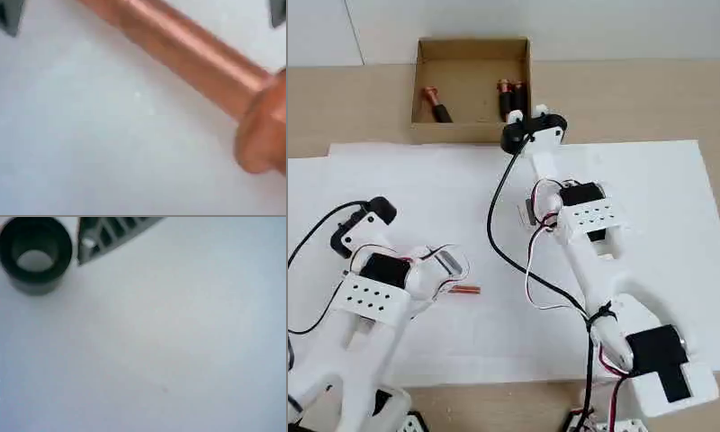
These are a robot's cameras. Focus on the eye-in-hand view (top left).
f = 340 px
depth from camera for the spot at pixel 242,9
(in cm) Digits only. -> 14.1
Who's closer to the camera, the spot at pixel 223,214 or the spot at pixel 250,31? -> spot at pixel 250,31
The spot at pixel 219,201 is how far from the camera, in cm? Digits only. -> 18.6
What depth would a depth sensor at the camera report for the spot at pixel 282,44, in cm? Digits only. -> 14.8
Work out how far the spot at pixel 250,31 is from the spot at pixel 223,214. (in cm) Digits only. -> 10.2
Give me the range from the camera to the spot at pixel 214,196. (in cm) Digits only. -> 18.4
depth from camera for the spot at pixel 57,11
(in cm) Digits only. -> 13.5
